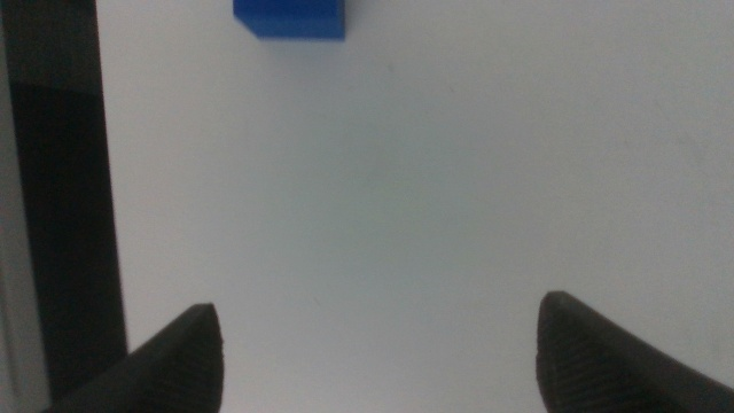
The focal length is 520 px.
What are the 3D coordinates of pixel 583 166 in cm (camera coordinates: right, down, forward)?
(12.3, -2.3, 29.5)

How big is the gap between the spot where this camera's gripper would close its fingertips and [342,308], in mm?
196

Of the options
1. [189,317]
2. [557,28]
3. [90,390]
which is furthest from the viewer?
[557,28]

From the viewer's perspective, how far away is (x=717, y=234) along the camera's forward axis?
0.30 meters

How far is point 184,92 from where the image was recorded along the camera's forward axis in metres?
0.30

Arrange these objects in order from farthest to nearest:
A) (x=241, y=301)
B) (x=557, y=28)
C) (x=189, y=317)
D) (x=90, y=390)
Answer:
(x=241, y=301) > (x=557, y=28) > (x=189, y=317) > (x=90, y=390)

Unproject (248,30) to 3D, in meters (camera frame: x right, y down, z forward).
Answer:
(-0.067, -0.100, 0.295)

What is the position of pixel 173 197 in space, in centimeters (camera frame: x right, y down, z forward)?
(-11.4, -0.5, 30.8)

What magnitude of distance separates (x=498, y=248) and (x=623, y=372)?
0.22m

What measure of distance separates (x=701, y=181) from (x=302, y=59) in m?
0.24

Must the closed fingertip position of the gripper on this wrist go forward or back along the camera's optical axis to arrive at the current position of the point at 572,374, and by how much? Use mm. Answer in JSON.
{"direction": "back", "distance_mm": 17}

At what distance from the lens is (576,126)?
0.29 metres

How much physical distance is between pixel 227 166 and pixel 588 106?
20.9 cm

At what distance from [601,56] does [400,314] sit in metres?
0.18

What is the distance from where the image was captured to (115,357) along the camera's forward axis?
327 mm

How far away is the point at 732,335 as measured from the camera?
302mm

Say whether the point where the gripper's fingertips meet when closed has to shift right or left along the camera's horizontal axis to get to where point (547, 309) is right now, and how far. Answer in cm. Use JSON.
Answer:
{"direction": "right", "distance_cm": 3.6}

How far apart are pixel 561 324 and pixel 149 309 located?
27.4 centimetres

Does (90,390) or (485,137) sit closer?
(90,390)

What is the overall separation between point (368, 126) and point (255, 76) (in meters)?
0.07

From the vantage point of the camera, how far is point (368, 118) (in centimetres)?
29.7

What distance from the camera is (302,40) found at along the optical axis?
0.29 meters

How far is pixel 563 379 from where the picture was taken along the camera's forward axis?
0.11 metres

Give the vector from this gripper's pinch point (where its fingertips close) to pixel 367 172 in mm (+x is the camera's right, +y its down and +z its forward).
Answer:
(-3, -51, 181)

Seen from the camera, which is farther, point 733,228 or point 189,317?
point 733,228

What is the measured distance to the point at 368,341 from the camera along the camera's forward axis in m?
0.31

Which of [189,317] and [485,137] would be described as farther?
[485,137]
